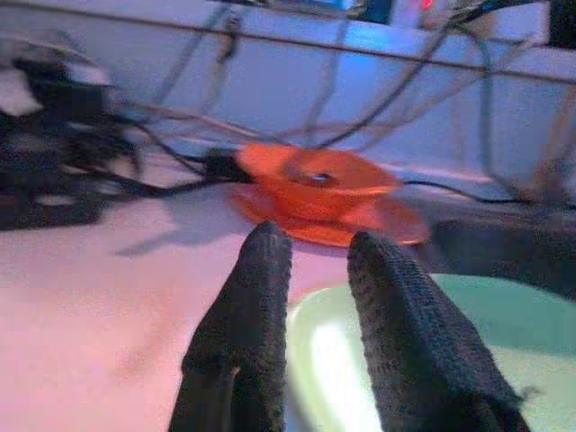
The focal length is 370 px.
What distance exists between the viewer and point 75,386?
0.646ft

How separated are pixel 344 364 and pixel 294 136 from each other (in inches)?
16.26

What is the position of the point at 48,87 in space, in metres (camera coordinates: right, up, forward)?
(-0.326, 0.178, 0.476)

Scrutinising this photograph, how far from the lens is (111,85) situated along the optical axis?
520 millimetres

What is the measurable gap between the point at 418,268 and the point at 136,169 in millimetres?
421

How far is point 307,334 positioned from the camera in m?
0.23

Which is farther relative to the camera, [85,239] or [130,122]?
[130,122]

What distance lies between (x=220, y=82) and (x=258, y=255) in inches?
20.91

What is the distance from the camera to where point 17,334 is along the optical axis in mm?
225

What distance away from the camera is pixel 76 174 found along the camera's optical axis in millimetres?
381

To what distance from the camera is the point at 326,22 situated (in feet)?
1.66

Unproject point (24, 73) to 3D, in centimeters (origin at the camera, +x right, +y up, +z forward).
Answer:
(-35.2, 19.5, 46.9)

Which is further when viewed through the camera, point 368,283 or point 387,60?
point 387,60

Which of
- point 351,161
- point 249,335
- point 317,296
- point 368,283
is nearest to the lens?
point 249,335

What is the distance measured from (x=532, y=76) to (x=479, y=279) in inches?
15.23

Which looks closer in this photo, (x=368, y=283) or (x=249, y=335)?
(x=249, y=335)

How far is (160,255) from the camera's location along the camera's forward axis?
331 millimetres

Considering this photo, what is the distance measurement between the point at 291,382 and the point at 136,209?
0.30 m

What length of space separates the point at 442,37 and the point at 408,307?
21.65 inches

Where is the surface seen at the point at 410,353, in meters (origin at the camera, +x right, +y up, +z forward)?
(0.021, -0.023, 0.062)

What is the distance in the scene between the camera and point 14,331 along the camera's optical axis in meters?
0.23

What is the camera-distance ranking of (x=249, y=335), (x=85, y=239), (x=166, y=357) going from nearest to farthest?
(x=249, y=335) < (x=166, y=357) < (x=85, y=239)

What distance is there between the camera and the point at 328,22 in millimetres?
507
